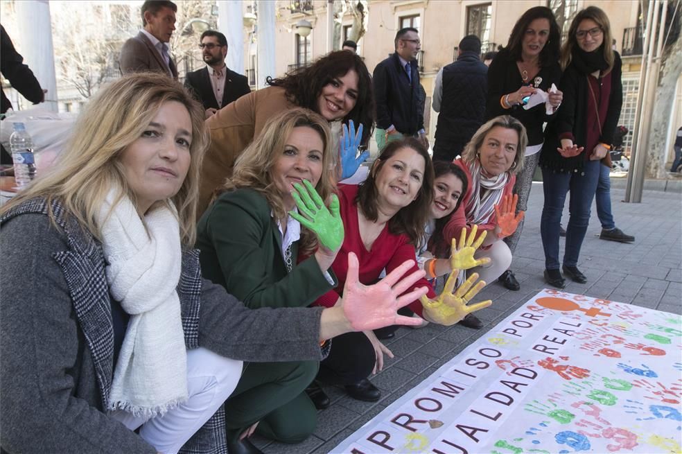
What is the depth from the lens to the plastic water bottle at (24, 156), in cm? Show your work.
Edge pixels: (16, 122), (26, 185)
True size parallel to the image plane ~ 32.5 cm
Size in the image = sqrt((26 - 16)**2 + (185 - 122)**2) = 64 px
Focal length ~ 460 px
Distance from the camera = focal length * true size / size in the image = 460 * 32.5 / 64 = 233.6 cm
